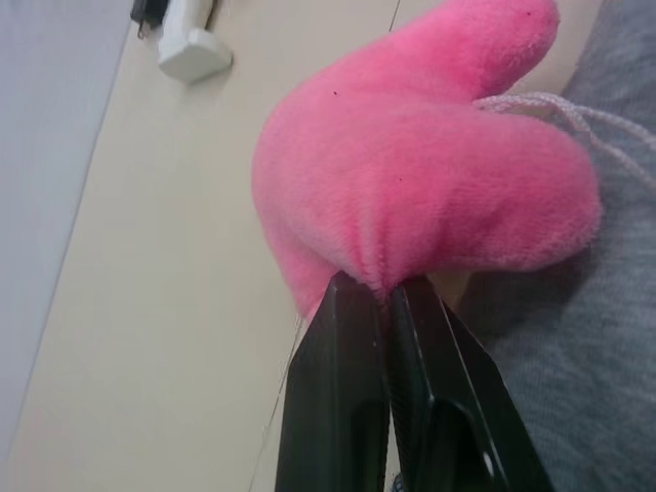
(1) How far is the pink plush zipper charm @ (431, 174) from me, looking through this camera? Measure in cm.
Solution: around 7.3 cm
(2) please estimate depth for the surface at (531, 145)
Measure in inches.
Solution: around 2.9 in
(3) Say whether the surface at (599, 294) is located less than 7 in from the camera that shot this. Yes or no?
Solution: yes
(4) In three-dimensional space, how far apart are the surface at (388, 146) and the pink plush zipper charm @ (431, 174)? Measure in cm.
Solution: around 1.0 cm
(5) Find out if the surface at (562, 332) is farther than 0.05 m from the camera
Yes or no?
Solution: yes
